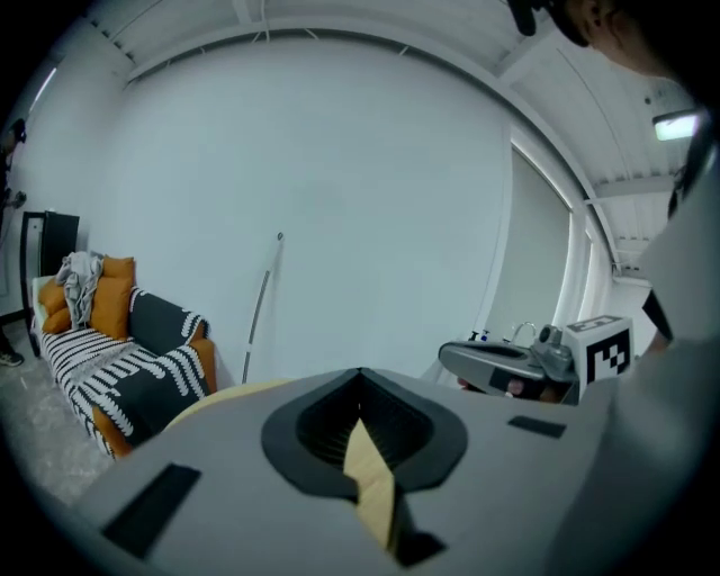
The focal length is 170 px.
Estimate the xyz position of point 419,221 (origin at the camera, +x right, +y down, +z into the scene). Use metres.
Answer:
(0.284, -0.327, 0.765)

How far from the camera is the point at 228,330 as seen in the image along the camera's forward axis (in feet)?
2.348

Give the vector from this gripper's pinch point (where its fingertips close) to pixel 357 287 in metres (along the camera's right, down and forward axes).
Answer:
(-0.023, -0.057, 0.660)

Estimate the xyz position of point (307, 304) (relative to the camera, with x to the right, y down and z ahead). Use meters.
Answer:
(-0.240, 0.073, 0.751)

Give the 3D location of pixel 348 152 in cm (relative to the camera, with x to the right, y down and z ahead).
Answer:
(-5.8, -64.3, 67.4)

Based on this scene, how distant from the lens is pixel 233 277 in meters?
0.687

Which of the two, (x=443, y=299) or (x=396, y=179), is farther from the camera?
(x=443, y=299)

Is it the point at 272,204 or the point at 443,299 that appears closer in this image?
the point at 272,204

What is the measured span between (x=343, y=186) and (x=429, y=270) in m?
0.572

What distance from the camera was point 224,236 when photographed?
0.654 metres

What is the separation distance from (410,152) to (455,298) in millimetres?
806

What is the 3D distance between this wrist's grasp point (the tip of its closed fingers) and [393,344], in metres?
0.780

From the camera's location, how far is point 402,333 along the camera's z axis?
2.733 feet

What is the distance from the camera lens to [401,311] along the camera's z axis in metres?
0.815

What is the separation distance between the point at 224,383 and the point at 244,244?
793mm

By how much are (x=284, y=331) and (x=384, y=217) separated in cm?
71.0

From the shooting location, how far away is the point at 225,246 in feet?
2.169

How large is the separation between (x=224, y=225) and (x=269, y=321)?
0.507 meters

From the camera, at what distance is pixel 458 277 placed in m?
0.834

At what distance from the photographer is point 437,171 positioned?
0.740 meters

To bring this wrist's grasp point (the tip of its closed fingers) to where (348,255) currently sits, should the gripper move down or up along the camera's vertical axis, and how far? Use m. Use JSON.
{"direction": "up", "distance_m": 0.198}

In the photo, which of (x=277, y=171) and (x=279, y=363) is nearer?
(x=277, y=171)

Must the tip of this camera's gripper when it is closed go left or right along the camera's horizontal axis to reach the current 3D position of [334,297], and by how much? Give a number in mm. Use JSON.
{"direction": "left", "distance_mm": 125}

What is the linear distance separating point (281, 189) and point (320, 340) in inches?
28.56

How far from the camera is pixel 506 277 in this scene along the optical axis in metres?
0.878
